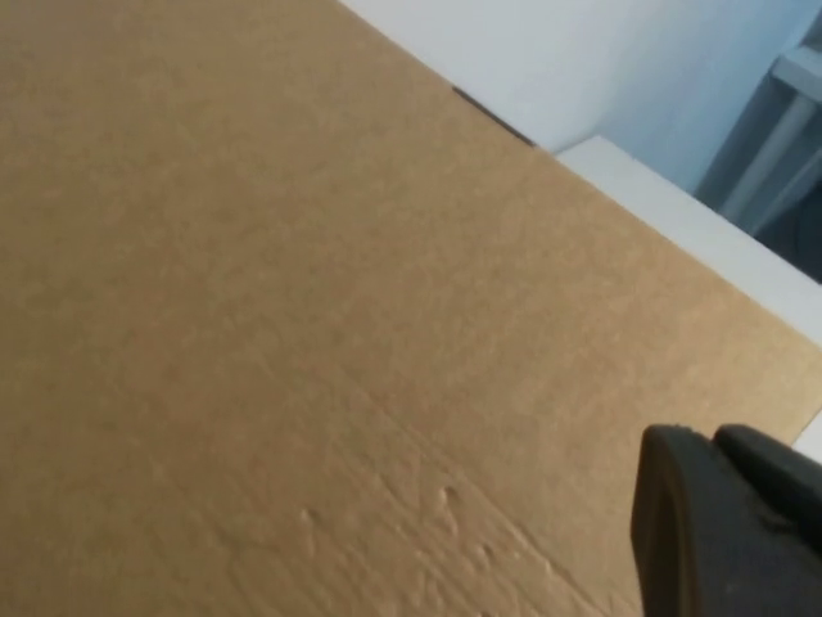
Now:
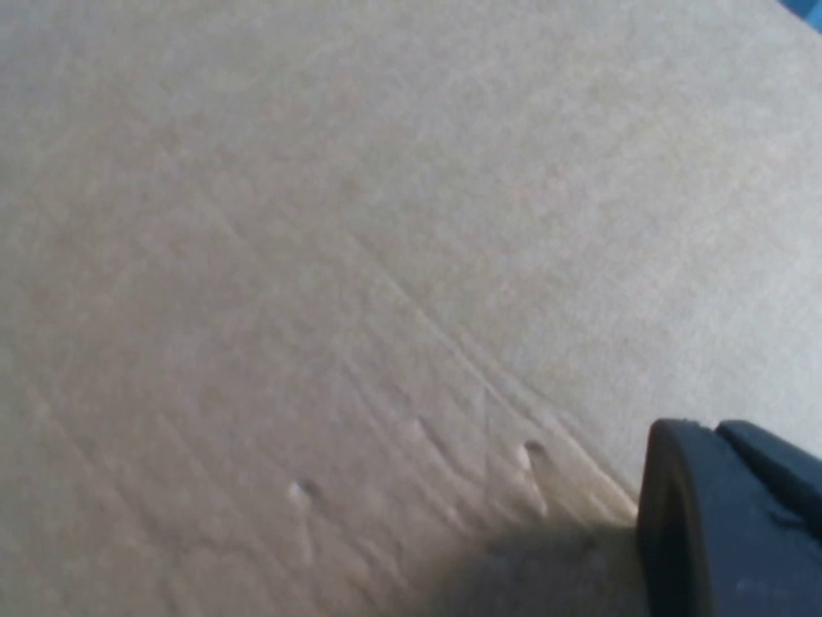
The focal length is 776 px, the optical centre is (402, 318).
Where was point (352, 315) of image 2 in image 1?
[338, 414]
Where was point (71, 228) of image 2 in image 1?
[171, 365]
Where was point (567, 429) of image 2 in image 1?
[470, 481]
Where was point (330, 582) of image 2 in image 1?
[326, 565]
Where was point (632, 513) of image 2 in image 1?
[510, 530]
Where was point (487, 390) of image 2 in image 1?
[421, 457]
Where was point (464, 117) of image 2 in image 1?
[409, 291]
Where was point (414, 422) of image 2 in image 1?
[376, 476]
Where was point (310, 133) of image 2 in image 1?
[312, 304]
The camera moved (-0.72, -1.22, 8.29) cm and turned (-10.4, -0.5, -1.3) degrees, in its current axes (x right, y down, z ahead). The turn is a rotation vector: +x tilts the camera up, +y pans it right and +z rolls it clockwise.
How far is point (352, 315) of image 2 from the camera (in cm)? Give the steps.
Same point in image 1: (338, 414)
Lens distortion: small
With the camera's turn undone = (338, 414) rotated by (10.4, 0.5, 1.3) degrees = (345, 271)
Parallax in y = 271 − 315 = -44 px
Pixels from centre = 271 − 318 = -47 px
Depth = (focal length × move down − pixels from centre × move ahead) ÷ parallax = (776 × (-1.22) − (-47) × 8.29) ÷ (-44) = (-946.72 − (-389.63)) ÷ (-44) = -557.09 ÷ (-44) = 12.7 cm
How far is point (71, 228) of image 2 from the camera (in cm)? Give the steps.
Same point in image 1: (171, 365)
Lens distortion: small
With the camera's turn undone = (171, 365) rotated by (10.4, 0.5, 1.3) degrees = (178, 218)
Parallax in x = 178 − 71 = 107 px
Pixels from centre = 178 − 402 = -224 px
Depth = (focal length × move right − pixels from centre × move ahead) ÷ parallax = (776 × (-0.72) − (-224) × 8.29) ÷ 107 = (-558.72 − (-1856.96)) ÷ 107 = 1298.24 ÷ 107 = 12.1 cm
